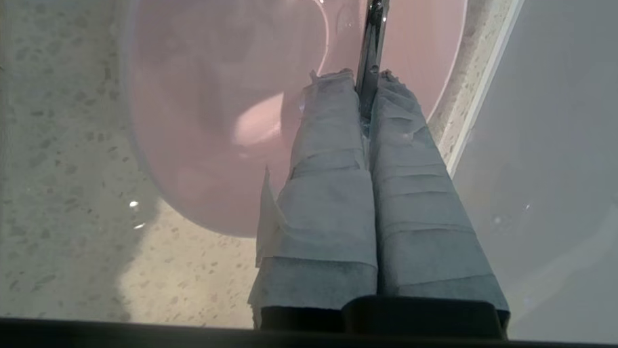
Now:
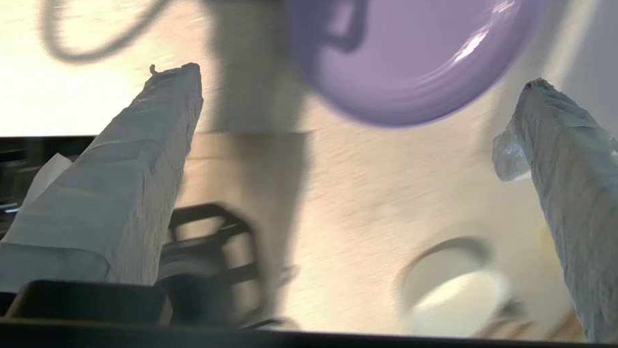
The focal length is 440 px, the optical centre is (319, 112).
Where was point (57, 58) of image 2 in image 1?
out of view
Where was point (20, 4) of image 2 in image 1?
out of view
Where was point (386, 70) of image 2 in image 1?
out of view
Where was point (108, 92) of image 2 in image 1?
out of view
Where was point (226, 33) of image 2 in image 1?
out of view
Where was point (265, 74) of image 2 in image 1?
out of view
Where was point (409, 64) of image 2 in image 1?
out of view
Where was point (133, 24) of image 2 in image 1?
out of view
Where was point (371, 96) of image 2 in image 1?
out of view
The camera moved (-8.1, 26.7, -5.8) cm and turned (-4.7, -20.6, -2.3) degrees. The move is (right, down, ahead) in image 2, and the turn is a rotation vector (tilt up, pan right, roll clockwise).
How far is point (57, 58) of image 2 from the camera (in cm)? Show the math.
In image 1: out of view, so can't triangulate
Depth by eye ≈ 27.2 cm
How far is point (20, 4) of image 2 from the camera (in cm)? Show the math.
In image 1: out of view, so can't triangulate
Depth by eye ≈ 25.3 cm
